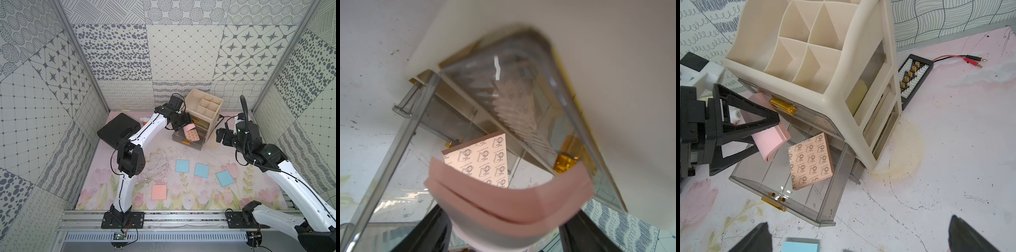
Operator: how far sideways is the black connector board at (x=914, y=77) from the tool tip
Robot: 5.3 inches to the right.
Operator: What distance along the pointing axis separates the jaws from the black connector board at (x=914, y=77)?
Robot: 15.9 inches.
